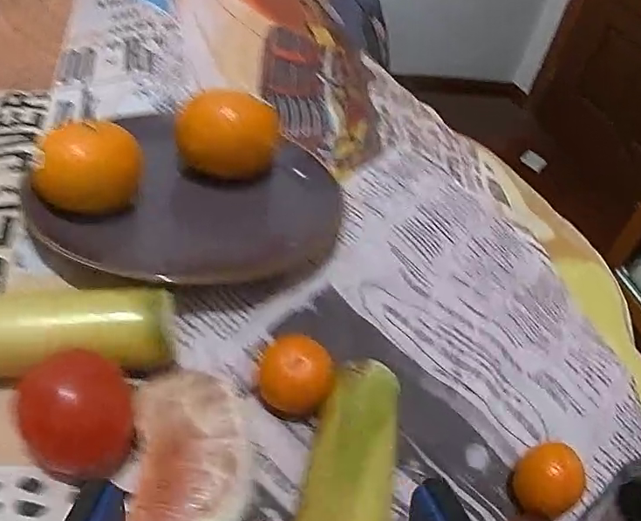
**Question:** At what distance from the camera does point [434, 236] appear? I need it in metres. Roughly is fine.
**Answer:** 0.36

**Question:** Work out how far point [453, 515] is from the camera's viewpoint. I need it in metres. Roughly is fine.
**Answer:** 0.09

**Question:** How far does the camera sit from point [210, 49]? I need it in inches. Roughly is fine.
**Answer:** 18

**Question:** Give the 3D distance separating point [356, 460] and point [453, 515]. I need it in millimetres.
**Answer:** 99

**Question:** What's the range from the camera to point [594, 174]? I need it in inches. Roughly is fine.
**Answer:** 76

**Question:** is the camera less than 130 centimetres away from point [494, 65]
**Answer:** no

